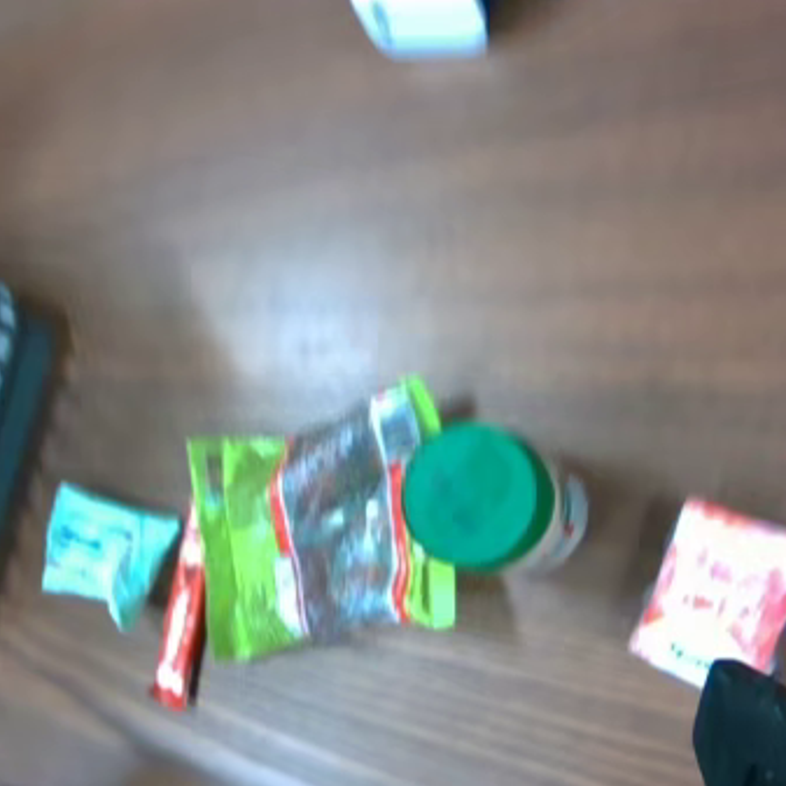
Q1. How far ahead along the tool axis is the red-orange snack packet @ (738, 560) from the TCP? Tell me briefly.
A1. I'd say 196 mm.

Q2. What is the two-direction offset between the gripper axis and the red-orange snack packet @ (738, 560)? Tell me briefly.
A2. Shift 171 mm to the right and 119 mm down.

